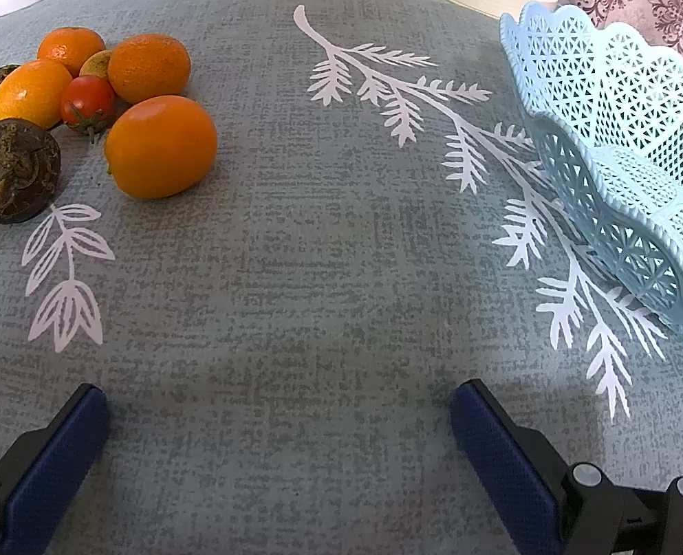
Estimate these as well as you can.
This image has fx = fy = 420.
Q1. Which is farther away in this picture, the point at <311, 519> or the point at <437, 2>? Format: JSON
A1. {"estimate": "point at <437, 2>"}

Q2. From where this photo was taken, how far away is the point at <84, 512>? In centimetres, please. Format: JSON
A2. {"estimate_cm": 8.3}

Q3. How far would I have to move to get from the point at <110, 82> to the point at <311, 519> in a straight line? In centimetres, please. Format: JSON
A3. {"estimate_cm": 19.2}

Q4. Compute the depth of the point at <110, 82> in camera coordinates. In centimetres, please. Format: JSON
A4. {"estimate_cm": 15.9}

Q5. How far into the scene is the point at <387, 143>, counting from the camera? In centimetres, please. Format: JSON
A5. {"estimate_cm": 17.0}

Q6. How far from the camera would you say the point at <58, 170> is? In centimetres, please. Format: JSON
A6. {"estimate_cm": 13.7}

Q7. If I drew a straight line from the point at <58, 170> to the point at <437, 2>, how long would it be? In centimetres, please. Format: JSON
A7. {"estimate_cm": 30.0}

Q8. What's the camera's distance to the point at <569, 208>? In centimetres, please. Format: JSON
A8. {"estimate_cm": 12.7}

